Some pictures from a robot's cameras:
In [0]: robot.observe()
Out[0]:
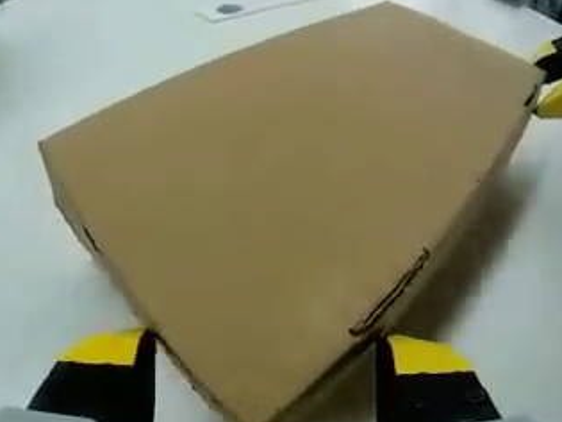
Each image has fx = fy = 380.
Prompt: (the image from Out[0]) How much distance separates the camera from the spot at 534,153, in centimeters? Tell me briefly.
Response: Roughly 29.8 cm.

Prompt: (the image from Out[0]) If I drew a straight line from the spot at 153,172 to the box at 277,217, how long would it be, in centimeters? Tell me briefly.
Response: Best guess: 4.8 cm.

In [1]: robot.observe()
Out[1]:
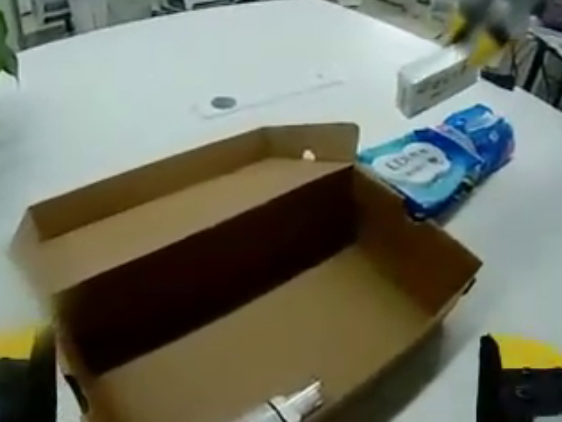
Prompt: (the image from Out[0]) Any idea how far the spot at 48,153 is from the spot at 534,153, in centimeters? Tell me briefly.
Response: Estimated: 37.9 cm.

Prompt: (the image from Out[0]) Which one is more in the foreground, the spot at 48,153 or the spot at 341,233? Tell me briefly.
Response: The spot at 341,233 is nearer.

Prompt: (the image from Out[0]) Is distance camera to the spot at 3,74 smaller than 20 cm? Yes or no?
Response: No

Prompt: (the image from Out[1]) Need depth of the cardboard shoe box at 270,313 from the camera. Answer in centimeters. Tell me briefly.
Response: 32.6 cm.

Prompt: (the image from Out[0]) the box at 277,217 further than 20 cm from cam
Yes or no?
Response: No

